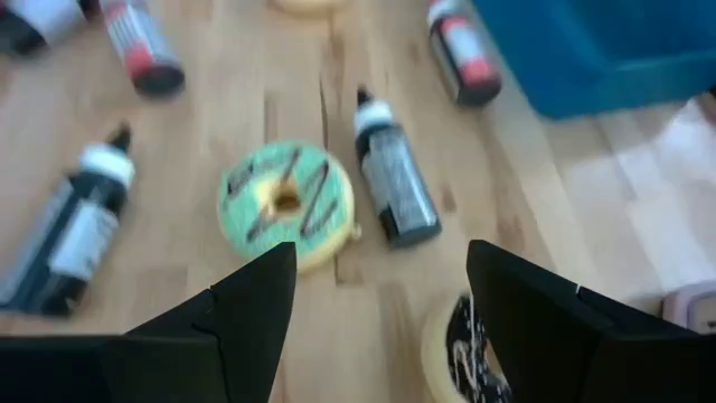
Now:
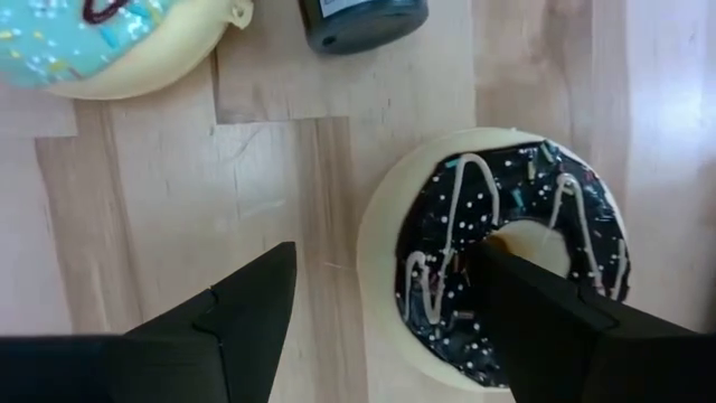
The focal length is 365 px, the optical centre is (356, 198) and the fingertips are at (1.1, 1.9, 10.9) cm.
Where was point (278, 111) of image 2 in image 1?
[368, 280]
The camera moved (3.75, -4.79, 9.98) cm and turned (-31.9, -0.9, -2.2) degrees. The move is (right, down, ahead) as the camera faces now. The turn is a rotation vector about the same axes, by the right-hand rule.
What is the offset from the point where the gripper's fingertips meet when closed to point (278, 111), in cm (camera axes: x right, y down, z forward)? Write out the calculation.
Match in image 1: (368, 280)
Lens distortion: small
Without the rotation = (368, 280) rotated by (31.9, 0.9, 2.2) degrees = (375, 71)
Shift in x = 375 - 278 = 97 px
Pixels from centre = 375 - 356 = 19 px
Depth = (focal length * move right - pixels from centre * move ahead) / shift = (365 * 3.75 - 19 * 9.98) / 97 = (1368.75 - 189.62) / 97 = 1179.13 / 97 = 12.2 cm
Right of the camera = (x - centre x) * depth / focal length = (278 - 356) * 12.2 / 365 = -2.6 cm
Down from the camera = (y - centre y) * depth / focal length = (111 - 198) * 12.2 / 365 = -2.9 cm
From the fingertips = (right, down, depth) - fingertips = (-2.6, -2.9, 12.2) - (1.1, 1.9, 10.9) = (-3.7, -4.8, 1.3) cm
Is that point where the fingertips would close? no
